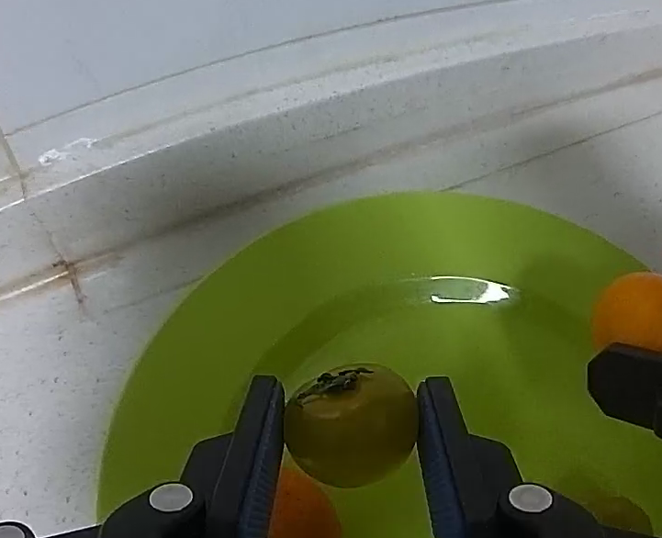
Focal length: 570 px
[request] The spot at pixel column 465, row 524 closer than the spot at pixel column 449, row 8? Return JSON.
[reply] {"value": true}
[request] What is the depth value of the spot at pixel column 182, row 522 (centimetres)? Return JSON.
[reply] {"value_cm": 7.6}
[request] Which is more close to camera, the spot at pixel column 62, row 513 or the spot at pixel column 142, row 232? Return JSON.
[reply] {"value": "spot at pixel column 62, row 513"}
